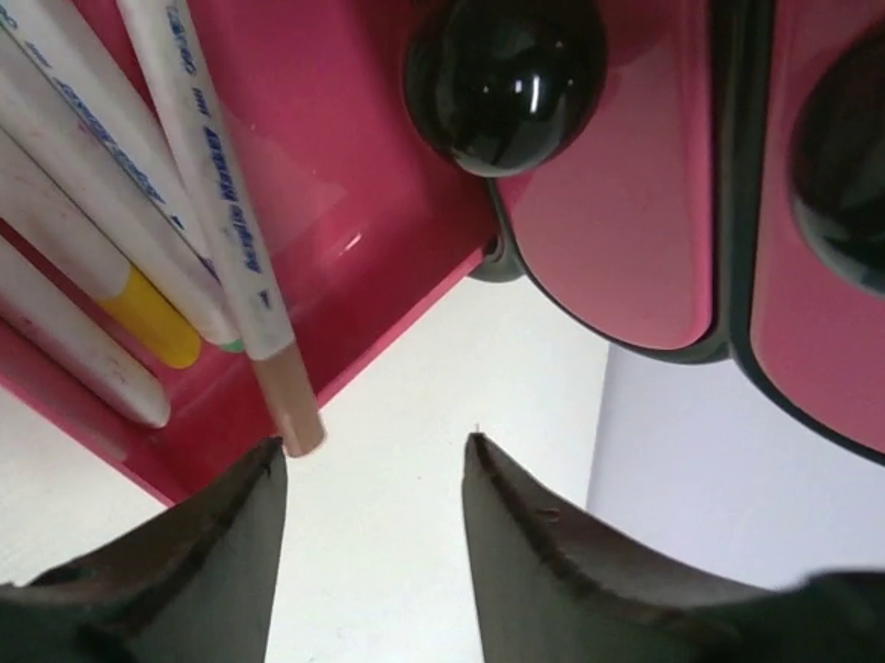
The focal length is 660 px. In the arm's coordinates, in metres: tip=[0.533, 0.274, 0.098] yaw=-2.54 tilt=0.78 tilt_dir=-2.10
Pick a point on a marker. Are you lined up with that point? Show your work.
Marker: pixel (167, 49)
Where the gripper would land if it went straight down: (298, 392)
Offset right in the picture: about -0.013 m
Offset up in the picture: about 0.080 m
Picture right, in the arm's axes = (cos(yaw), sin(yaw)) = (cos(-2.54), sin(-2.54)) = (-0.824, -0.566)
Picture up, in the arm's axes = (-sin(yaw), cos(yaw)) = (0.566, -0.824)
Move = offset right * picture right + offset up * picture up = -0.013 * (-0.824, -0.566) + 0.080 * (0.566, -0.824) = (0.056, -0.059) m
Goal = tip + move = (0.533, 0.274) + (0.056, -0.059) = (0.589, 0.215) m
Distance to move = sqrt(0.056^2 + (-0.059)^2) = 0.081 m
Lined up (within 0.02 m)? 0.081 >= 0.02, so no
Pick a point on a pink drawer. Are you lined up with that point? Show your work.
Pink drawer: pixel (380, 226)
Where the gripper would land if it went straight down: (298, 392)
Offset right in the picture: about 0.051 m
Offset up in the picture: about 0.025 m
Picture right, in the arm's axes = (cos(yaw), sin(yaw)) = (cos(-2.54), sin(-2.54)) = (-0.824, -0.566)
Picture up, in the arm's axes = (-sin(yaw), cos(yaw)) = (0.566, -0.824)
Move = offset right * picture right + offset up * picture up = 0.051 * (-0.824, -0.566) + 0.025 * (0.566, -0.824) = (-0.028, -0.049) m
Goal = tip + move = (0.533, 0.274) + (-0.028, -0.049) = (0.505, 0.225) m
Distance to move = sqrt((-0.028)^2 + (-0.049)^2) = 0.056 m
Lined up (within 0.02 m)? 0.056 >= 0.02, so no
